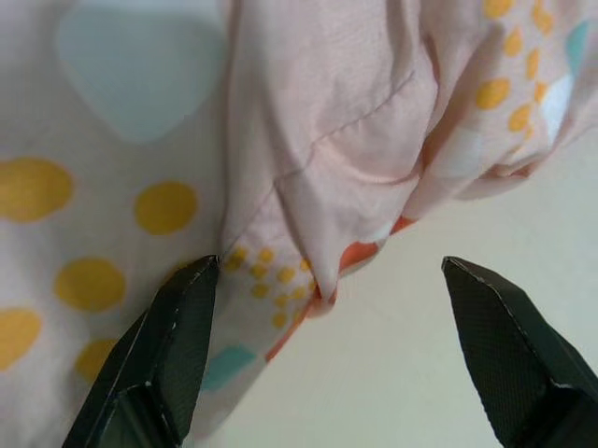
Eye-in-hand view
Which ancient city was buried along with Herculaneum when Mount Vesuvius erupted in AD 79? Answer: Pompeii was buried in that eruption.
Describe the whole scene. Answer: A pale pinkish cloth with yellow-orange dots and teal and orange shapes lies bunched up across the left and top of the view. A plain, light-coloured surface fills the lower right. Two dark gripper fingers reach in from the bottom edge, one over the cloth and one over the bare surface.
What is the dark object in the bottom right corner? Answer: A gripper finger
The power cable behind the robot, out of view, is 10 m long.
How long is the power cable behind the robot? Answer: 10 m
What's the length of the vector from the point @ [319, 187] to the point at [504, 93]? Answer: 6.5 cm.
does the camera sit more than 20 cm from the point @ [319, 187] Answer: No.
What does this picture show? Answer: It shows a close-up of a crumpled, patterned piece of cloth on a pale surface, with two dark gripper fingers at the bottom of the view.
